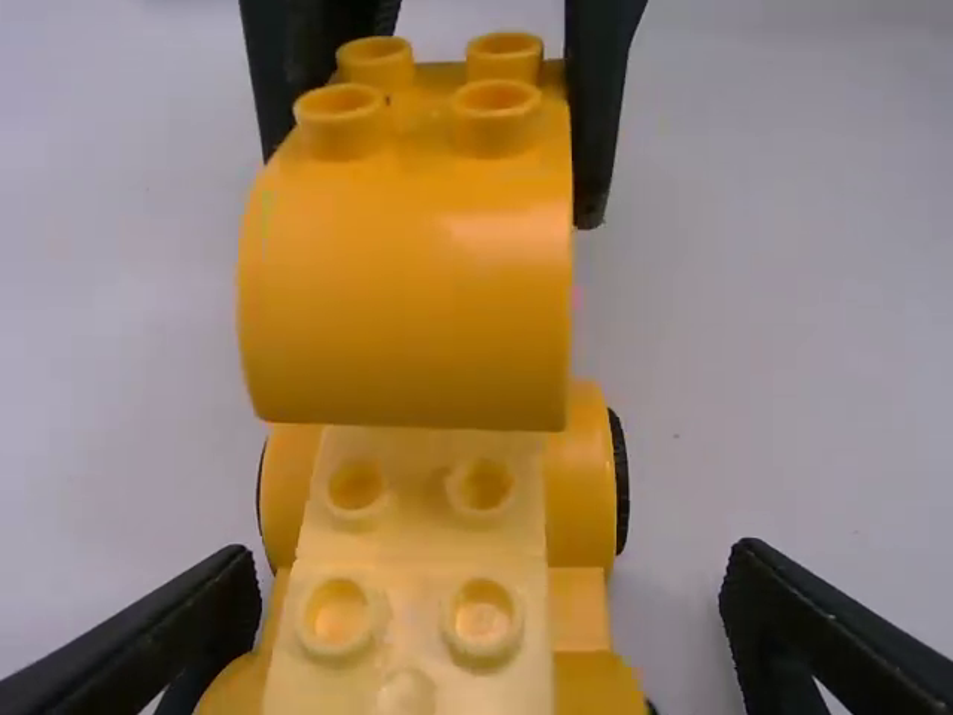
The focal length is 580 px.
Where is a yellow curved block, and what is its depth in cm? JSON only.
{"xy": [405, 253], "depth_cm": 5.3}
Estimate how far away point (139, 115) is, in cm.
24.1
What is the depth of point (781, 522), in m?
0.115
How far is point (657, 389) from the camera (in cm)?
13.7
